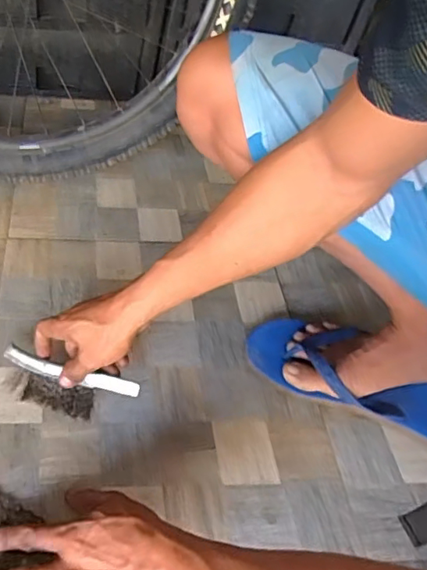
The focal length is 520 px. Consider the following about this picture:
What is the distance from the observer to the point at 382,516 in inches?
25.81

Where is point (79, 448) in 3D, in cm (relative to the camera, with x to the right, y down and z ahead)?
(-15.2, 17.3, 60.2)

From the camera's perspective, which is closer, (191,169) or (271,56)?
(271,56)

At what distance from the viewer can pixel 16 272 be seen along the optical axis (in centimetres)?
70.5

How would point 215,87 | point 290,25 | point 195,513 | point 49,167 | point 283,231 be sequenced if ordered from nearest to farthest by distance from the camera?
point 283,231
point 215,87
point 195,513
point 49,167
point 290,25

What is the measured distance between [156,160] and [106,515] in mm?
573

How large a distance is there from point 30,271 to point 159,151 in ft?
1.10

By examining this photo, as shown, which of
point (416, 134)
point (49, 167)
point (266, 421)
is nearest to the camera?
point (416, 134)

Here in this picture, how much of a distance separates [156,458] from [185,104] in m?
0.39

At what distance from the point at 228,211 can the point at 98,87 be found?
2.073 ft

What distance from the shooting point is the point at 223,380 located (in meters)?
0.69

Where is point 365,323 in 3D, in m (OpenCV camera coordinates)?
(0.201, 0.041, 0.798)

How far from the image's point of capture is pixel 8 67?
2.841 ft

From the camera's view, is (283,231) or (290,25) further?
(290,25)

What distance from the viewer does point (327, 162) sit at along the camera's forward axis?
418 mm

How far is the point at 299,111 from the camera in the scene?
0.50m

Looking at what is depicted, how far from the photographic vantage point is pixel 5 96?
0.91 m

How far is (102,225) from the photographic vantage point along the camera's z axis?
2.583 ft

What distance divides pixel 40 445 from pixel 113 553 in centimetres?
15.5

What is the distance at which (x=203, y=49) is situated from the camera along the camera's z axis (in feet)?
1.70

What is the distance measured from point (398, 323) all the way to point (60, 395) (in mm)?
378

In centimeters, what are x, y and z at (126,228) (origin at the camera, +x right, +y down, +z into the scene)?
(-13.5, -9.1, 79.4)
